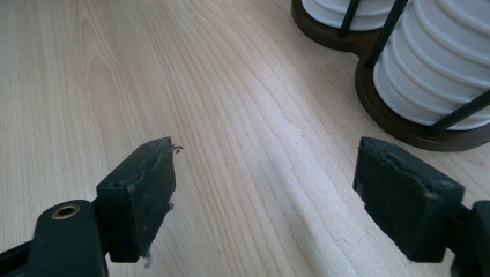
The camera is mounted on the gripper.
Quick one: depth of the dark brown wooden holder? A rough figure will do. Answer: ~20 centimetres
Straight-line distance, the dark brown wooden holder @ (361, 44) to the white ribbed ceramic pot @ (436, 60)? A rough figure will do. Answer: ~8 centimetres
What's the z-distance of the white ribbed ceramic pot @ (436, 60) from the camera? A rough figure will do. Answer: ~13 centimetres
